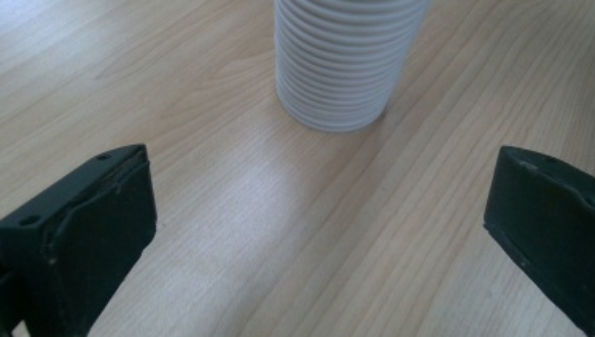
Input: Which is farther out, the surface at (143, 256) or the surface at (427, 73)?
Output: The surface at (427, 73).
Input: Please give distance of the surface at (422, 37) from the surface at (241, 46).
Output: 13.1 cm.
Input: What distance separates the surface at (422, 37) from the camera?
Output: 24.8 cm.
Input: Tell me how far it is between the surface at (264, 321) and the surface at (258, 291).
Output: 1.4 cm.
Input: Find the depth of the surface at (241, 46).
Output: 23.6 cm.
